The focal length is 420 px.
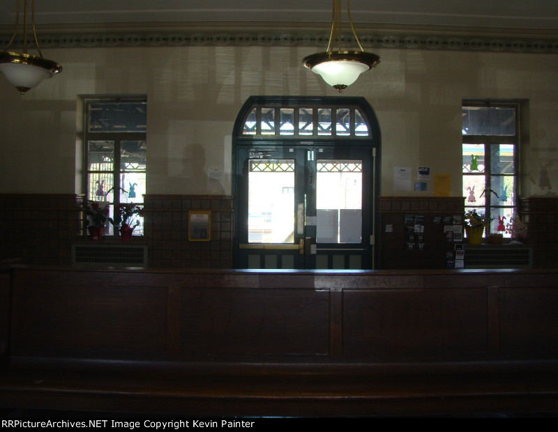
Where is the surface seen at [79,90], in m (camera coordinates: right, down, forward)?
(-2.45, -1.53, 5.18)

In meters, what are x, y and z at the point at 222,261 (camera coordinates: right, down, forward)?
(-0.68, 0.55, 5.11)

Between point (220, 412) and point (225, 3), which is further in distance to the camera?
point (225, 3)

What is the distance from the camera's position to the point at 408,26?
509 centimetres

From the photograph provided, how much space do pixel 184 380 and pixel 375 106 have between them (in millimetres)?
4016

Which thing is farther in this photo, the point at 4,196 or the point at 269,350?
the point at 4,196

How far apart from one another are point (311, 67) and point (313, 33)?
2318mm

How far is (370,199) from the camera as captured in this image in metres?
5.21

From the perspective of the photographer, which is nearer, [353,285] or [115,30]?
[353,285]

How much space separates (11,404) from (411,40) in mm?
5228

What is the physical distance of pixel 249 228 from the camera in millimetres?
5254

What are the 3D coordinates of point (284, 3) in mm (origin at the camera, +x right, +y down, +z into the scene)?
(57, -2336, 4641)

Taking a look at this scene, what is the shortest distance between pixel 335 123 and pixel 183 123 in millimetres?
1851

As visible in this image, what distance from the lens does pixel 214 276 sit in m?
2.26

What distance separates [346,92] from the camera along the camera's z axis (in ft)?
16.7

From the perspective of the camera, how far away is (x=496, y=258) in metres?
5.11

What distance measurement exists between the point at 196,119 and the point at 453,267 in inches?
140

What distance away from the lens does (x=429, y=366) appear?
2186 mm

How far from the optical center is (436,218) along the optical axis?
510 centimetres

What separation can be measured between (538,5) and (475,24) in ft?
2.15

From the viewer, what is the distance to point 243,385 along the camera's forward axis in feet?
6.76
